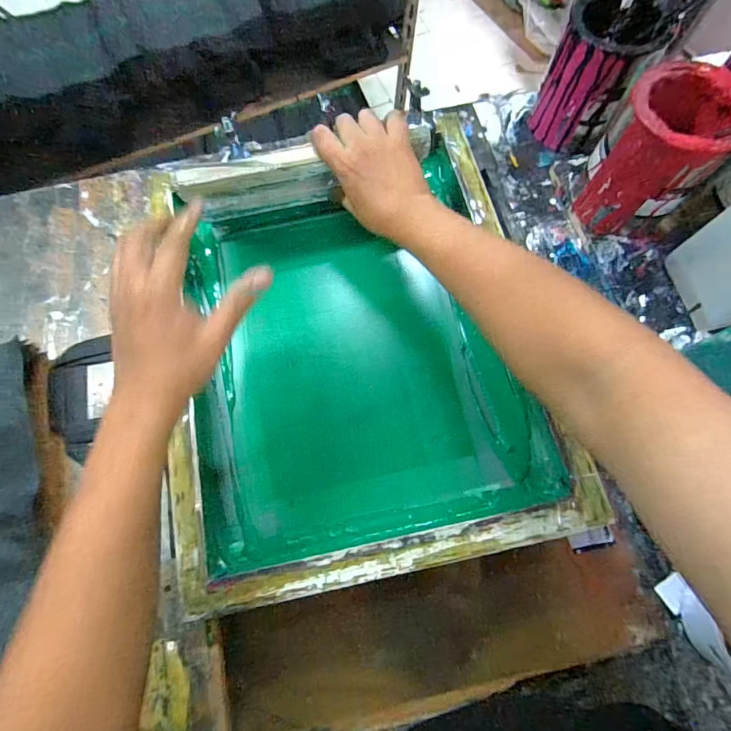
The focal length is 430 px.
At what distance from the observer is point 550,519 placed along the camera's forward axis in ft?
1.36

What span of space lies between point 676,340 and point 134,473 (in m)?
0.55

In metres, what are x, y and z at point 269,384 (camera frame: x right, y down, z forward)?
(-0.111, 0.021, 0.495)

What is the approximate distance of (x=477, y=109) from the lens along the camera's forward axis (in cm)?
60.2

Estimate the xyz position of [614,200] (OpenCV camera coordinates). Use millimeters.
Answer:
(273, -182, 478)

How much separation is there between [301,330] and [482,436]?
0.767 feet

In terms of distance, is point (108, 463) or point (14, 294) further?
point (14, 294)

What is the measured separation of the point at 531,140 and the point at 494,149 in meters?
0.05

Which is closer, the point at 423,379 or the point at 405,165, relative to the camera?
the point at 405,165

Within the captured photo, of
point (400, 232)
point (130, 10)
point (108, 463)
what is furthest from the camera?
point (130, 10)

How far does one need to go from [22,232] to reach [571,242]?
0.72m

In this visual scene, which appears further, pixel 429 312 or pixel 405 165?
pixel 429 312

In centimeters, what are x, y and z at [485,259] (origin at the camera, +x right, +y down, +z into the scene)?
(10.0, -8.8, 36.1)

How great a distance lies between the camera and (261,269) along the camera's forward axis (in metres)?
0.33

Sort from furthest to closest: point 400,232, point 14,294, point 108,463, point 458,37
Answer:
point 458,37 → point 14,294 → point 400,232 → point 108,463

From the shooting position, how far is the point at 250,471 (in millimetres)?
470

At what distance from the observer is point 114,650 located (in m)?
0.29

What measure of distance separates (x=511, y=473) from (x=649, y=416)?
0.23 metres

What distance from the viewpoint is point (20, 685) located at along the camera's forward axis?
26.1 cm

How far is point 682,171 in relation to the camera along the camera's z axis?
1.348 ft

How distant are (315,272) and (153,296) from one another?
0.842 ft

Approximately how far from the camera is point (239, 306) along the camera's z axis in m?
0.33

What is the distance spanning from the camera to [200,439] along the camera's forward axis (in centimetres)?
47.2
